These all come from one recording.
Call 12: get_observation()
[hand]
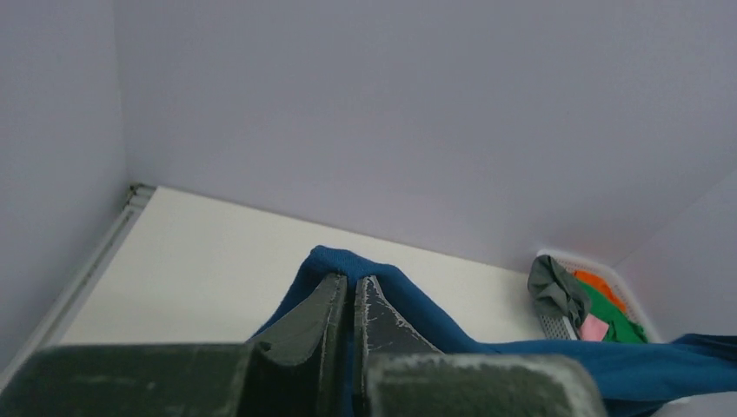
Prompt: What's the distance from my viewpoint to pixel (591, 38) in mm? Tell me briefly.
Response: Estimated at 598 mm.

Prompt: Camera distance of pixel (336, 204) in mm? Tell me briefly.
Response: 830 mm from the camera.

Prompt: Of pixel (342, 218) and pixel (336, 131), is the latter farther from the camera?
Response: No.

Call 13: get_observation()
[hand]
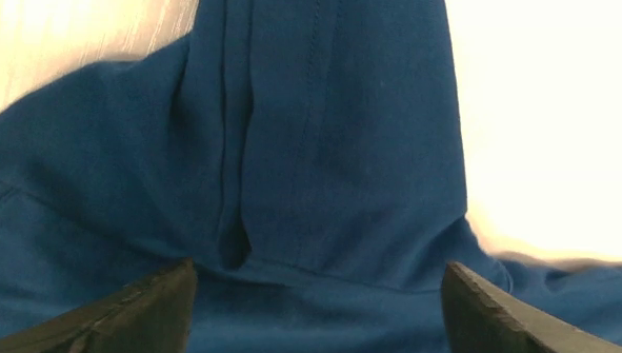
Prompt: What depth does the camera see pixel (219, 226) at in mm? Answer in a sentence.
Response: I'd say 155 mm.

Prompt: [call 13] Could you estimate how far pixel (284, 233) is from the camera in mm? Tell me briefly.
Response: 162 mm from the camera.

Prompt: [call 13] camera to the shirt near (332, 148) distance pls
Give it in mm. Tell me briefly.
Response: About 160 mm.

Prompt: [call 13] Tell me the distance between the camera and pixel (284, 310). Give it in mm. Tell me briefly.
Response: Looks like 192 mm.

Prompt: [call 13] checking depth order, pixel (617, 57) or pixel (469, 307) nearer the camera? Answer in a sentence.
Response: Pixel (469, 307) is in front.

